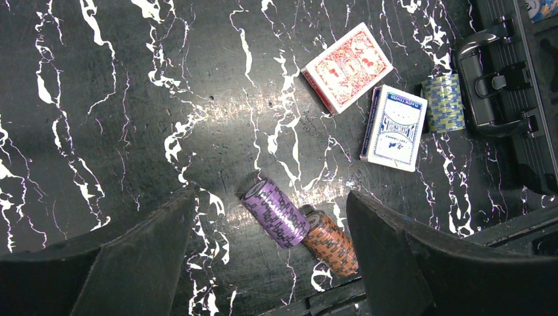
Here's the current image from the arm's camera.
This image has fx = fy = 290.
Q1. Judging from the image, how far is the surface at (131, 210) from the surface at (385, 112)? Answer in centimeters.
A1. 29.7 centimeters

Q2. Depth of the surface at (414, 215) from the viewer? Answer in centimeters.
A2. 36.8 centimeters

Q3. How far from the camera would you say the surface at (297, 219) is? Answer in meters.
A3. 0.288 meters

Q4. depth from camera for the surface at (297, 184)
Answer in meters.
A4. 0.327 meters

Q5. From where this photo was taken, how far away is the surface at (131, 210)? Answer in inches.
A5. 11.2 inches

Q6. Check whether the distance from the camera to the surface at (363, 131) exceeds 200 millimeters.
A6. yes

